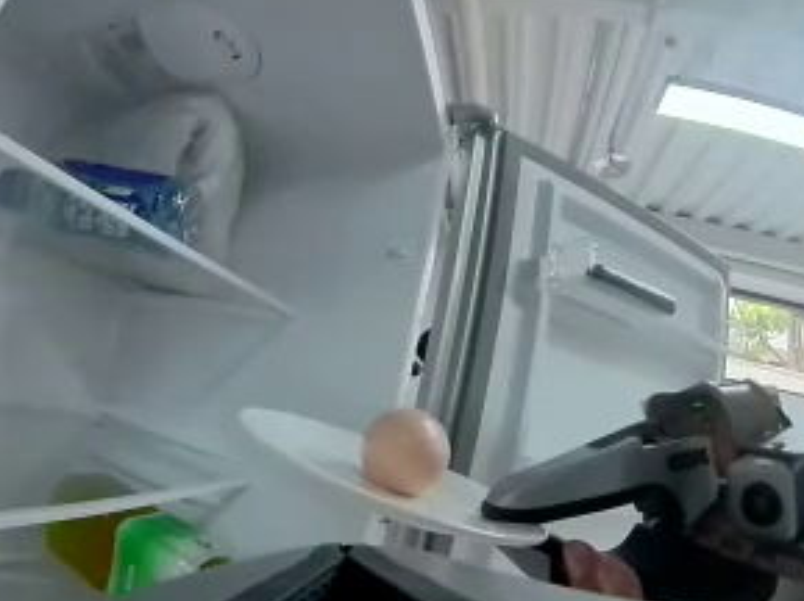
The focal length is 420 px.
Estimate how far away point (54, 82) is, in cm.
37.8
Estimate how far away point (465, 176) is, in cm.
45.6
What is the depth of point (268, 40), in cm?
32.7
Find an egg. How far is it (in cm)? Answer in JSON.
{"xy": [407, 449], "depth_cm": 17.6}
